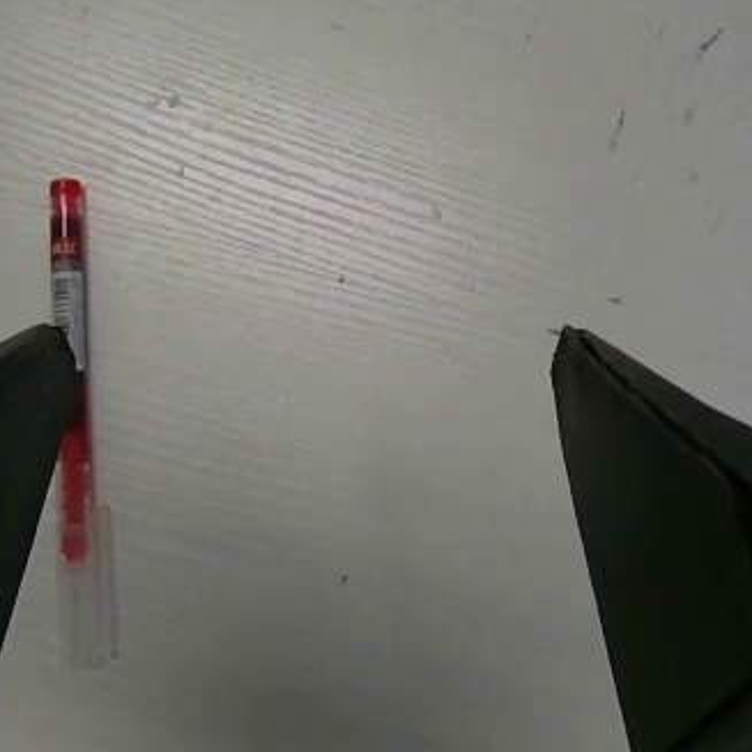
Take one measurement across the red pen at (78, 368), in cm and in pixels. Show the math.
Real size ≈ 14.3 cm
Edge pixels: (73, 179), (87, 665)
Size in the image = √((87 − 73)² + (665 − 179)²) = 486 px
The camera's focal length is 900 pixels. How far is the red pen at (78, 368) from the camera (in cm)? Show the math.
Distance from the camera = focal length × real size ÷ size in the image = 900 × 14.3 ÷ 486 = 26.5 cm
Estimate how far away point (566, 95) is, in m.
0.292
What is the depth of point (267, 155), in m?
0.284
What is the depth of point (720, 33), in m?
0.298
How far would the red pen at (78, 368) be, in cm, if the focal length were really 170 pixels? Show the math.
Distance from the camera = focal length × real size ÷ size in the image = 170 × 14.3 ÷ 486 = 5.0 cm
